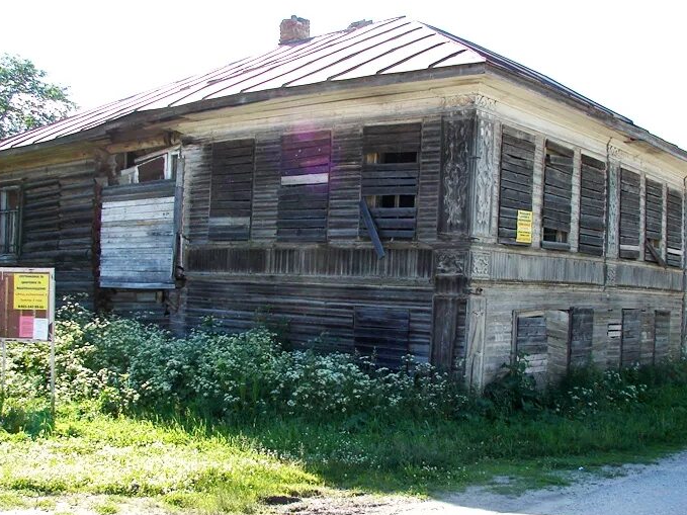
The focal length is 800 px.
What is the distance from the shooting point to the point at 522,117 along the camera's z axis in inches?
459

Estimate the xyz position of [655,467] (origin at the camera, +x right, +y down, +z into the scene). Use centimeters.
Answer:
(326, 220, 844)

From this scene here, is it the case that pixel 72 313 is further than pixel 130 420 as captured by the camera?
Yes

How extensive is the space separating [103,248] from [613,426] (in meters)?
9.69

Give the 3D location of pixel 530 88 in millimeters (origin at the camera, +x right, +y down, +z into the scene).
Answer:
(2498, -2255, 10676)

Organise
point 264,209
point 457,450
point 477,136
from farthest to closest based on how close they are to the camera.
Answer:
point 264,209 → point 477,136 → point 457,450

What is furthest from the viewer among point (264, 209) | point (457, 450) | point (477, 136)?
point (264, 209)

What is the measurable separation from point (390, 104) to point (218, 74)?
598 centimetres

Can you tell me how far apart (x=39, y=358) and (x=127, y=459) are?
15.2 ft

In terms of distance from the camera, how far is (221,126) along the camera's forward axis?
1350 centimetres

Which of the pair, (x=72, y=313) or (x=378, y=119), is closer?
(x=378, y=119)

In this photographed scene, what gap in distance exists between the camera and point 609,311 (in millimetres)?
14199

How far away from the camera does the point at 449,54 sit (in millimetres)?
10531

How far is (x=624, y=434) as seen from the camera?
31.7 feet

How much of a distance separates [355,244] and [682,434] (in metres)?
5.05

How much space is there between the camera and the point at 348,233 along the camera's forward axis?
11776 mm

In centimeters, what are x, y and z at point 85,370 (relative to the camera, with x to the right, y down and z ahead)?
(-342, 150, 1072)

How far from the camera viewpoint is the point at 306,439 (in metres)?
8.31

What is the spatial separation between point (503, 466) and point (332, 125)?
6.00 meters

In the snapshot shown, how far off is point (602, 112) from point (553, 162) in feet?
3.45

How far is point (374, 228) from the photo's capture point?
11.4m

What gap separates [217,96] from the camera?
1237cm
